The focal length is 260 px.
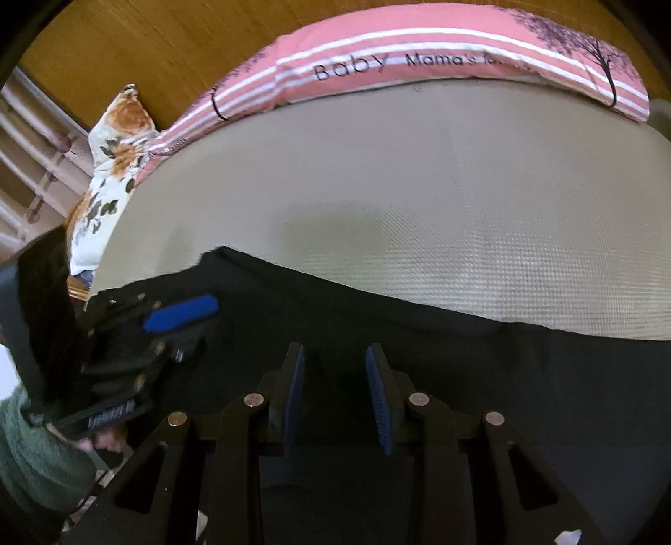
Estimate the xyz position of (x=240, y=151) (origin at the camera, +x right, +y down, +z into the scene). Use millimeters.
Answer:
(-127, -184, 305)

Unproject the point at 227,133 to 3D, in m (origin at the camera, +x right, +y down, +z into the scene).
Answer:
(-0.176, -0.253, 0.352)

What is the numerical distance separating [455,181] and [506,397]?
0.152m

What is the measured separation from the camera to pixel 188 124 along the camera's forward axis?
0.360m

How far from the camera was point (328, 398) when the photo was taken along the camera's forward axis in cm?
13.7

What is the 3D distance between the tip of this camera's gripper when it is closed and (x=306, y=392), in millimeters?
33

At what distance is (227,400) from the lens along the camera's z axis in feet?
0.483

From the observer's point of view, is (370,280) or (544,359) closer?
(544,359)

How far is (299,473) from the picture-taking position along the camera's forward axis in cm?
11.9

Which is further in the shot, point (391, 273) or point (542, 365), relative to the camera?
point (391, 273)

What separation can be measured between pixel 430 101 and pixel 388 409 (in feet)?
0.949

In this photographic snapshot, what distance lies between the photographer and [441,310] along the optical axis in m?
0.138

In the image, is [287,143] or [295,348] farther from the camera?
[287,143]

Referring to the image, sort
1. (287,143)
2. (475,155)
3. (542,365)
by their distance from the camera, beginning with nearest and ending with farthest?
(542,365), (475,155), (287,143)

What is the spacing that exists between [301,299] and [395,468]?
0.394 feet

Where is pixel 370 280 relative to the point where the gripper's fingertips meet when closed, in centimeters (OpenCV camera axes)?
(2.3, -3.9, 3.9)

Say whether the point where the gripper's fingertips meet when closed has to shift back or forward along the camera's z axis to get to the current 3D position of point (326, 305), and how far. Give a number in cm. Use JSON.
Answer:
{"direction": "forward", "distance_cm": 3.5}

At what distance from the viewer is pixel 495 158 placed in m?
0.163

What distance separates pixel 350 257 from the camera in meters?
0.180

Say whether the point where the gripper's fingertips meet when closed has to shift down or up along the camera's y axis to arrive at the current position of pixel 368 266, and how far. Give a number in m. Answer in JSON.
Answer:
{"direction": "up", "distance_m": 0.049}

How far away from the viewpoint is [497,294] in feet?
0.435

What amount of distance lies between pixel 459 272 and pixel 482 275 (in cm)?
1.5

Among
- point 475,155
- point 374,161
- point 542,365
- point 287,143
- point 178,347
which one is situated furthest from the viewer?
point 287,143

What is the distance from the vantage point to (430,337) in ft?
0.440

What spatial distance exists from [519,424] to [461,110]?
271 millimetres

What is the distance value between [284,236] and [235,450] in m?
0.177

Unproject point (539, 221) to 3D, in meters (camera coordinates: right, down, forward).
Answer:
(0.144, -0.045, 0.134)
